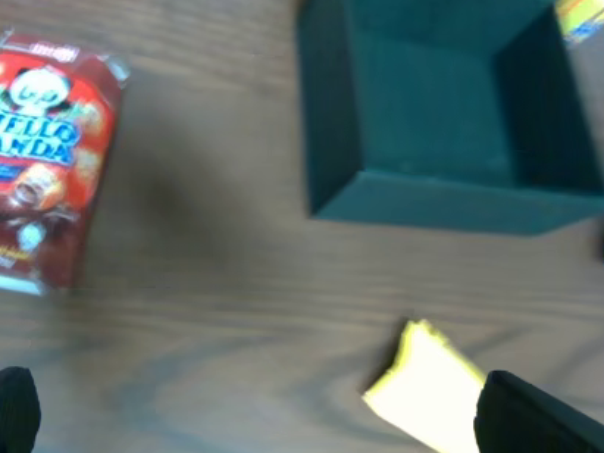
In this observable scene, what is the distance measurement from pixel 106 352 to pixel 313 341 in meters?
0.129

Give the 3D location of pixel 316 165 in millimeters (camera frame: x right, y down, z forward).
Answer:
(9, -43, 342)

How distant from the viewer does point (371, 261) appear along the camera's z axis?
351mm

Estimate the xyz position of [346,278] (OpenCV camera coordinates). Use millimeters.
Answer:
(30, 36, 338)

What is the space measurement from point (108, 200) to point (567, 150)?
1.104 feet

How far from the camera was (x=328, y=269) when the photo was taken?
33.5cm

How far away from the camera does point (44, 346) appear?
251 millimetres

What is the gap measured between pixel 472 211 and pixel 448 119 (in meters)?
0.118

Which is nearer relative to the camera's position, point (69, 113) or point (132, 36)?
point (69, 113)

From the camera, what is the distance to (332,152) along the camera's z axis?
31.7 centimetres

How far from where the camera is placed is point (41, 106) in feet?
0.818

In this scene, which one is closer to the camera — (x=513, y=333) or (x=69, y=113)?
(x=69, y=113)

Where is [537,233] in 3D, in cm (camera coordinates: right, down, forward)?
(18.6, 0.5, 39.9)

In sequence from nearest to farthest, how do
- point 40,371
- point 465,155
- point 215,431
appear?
point 40,371 < point 215,431 < point 465,155

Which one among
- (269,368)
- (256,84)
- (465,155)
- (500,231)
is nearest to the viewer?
(269,368)

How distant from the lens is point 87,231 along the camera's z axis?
279 mm

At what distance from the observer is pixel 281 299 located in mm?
315

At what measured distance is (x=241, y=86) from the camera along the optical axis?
1.170 feet

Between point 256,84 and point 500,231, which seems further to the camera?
point 500,231

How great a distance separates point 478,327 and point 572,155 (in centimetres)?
14.6

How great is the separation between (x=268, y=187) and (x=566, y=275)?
0.265 meters

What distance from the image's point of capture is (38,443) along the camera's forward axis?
23.6 centimetres

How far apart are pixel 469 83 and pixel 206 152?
26.0cm
